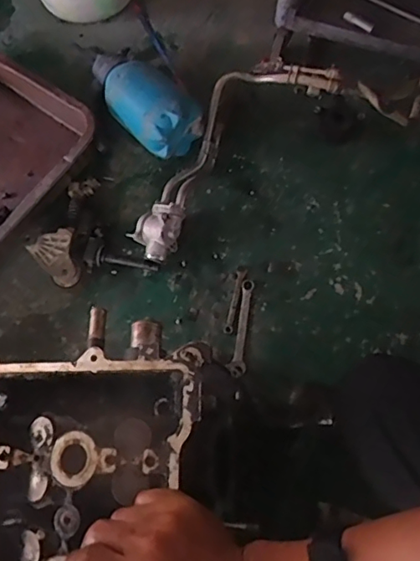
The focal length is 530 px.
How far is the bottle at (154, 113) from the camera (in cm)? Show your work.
Opposite edges: (97, 54), (191, 149)
True span ≈ 27.7 cm
Span in the image = √((191 − 97)² + (149 − 54)²) = 134 px
Distance = focal length × true span / span in the image = 530 × 27.7 / 134 = 109.6 cm
